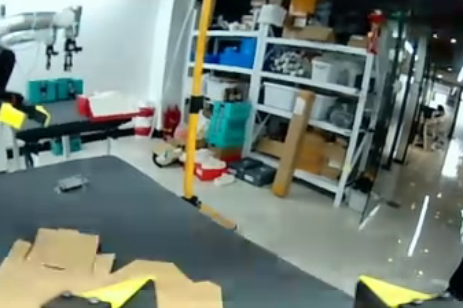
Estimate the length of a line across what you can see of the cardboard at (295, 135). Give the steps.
True span ≈ 97.7 cm
Edges: (279, 196), (307, 91)
Span in pixels = sqrt((307 - 279)^2 + (196 - 91)^2) = 109 px
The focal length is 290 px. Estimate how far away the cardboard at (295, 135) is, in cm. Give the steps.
Depth = focal length * true span / span in pixels = 290 * 97.7 / 109 = 259.9 cm
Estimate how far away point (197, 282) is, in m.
0.44
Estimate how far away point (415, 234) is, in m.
2.25
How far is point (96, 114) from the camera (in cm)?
132.3
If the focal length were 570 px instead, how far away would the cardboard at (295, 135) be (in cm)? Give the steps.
Depth = focal length * true span / span in pixels = 570 * 97.7 / 109 = 510.9 cm
